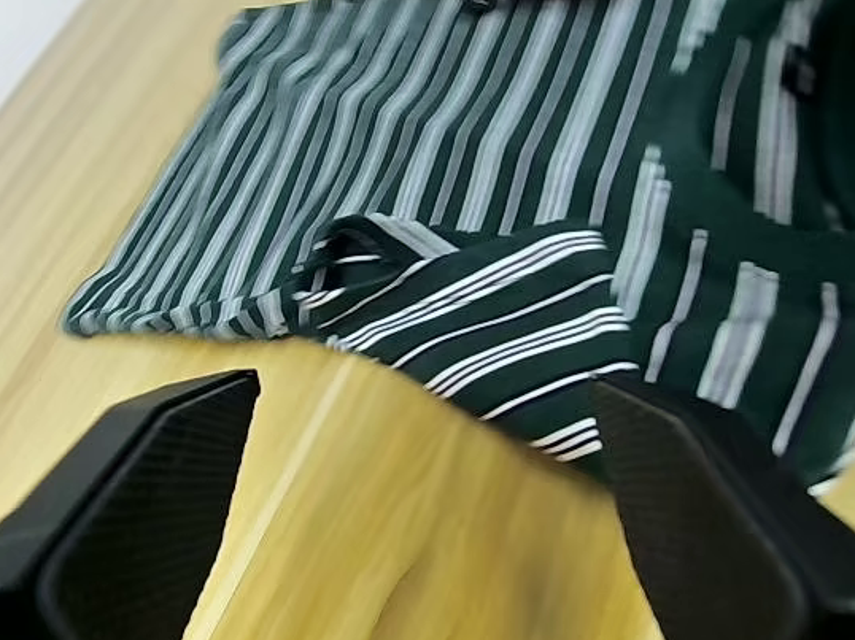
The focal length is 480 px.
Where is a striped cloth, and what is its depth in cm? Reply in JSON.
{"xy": [526, 194], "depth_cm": 21.0}
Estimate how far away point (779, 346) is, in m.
0.148
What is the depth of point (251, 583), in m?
0.196
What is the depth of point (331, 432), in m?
0.209
